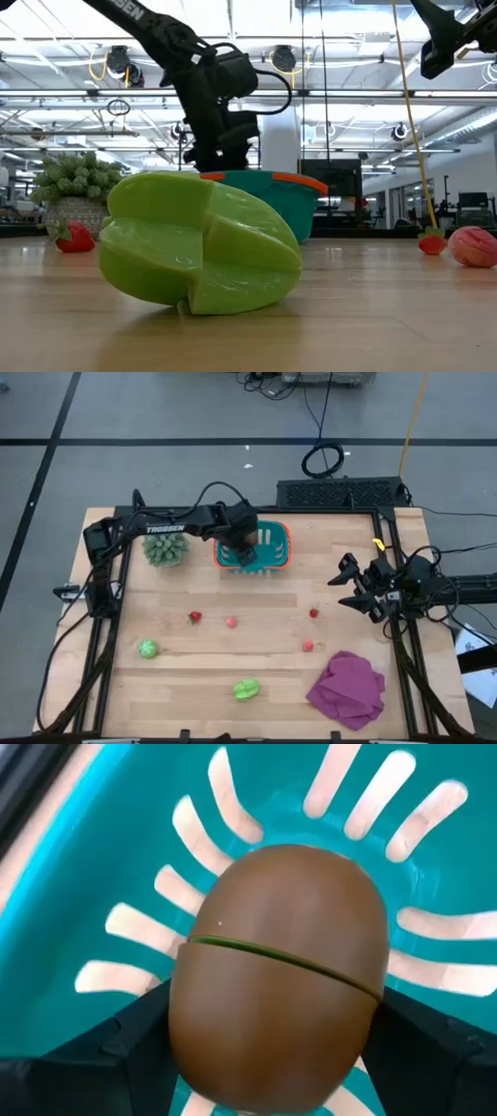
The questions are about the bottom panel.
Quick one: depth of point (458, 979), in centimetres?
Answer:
14.9 centimetres
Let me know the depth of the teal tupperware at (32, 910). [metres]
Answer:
0.097 metres
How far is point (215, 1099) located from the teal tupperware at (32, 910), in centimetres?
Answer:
7.5 centimetres
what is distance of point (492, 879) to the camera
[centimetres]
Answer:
14.7 centimetres
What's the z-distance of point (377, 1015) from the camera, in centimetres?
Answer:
8.6 centimetres
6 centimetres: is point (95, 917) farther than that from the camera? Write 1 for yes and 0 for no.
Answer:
1
